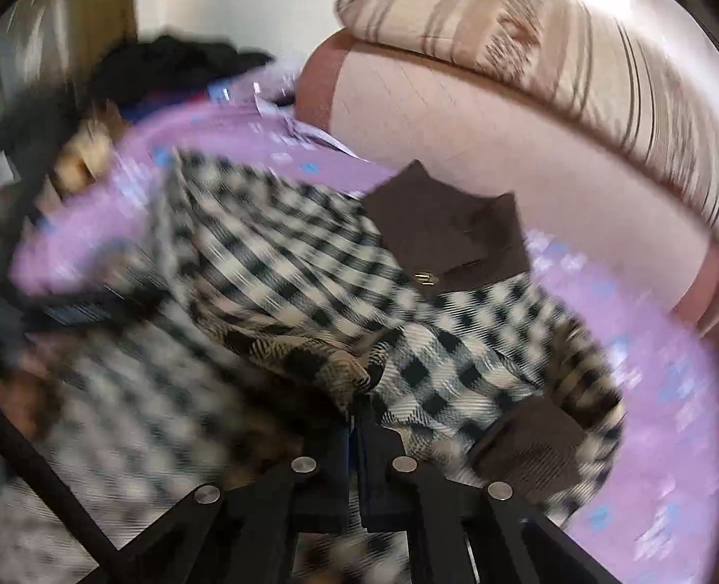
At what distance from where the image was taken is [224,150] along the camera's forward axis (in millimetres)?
401

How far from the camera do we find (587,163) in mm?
295

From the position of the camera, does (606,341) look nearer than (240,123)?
Yes

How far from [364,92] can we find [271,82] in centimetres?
23.4

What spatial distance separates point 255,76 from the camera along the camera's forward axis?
51.5 cm

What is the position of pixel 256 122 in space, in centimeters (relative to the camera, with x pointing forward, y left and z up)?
(44.7, 16.8, 29.2)

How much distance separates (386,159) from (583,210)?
29.0 cm

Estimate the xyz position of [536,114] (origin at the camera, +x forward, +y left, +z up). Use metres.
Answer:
(0.301, -0.228, 0.235)

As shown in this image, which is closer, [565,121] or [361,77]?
[565,121]

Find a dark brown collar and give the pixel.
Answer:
(446,233)

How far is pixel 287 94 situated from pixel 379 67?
20.4 cm

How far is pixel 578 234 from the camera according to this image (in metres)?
0.345

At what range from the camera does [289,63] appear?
536 millimetres

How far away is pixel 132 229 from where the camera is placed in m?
0.281

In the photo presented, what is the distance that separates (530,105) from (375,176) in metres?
0.237

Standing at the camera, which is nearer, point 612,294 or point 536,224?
point 612,294

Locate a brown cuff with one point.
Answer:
[532,453]

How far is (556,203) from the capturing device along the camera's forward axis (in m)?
0.342

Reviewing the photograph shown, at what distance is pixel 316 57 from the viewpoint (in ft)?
1.301

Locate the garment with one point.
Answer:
(271, 277)
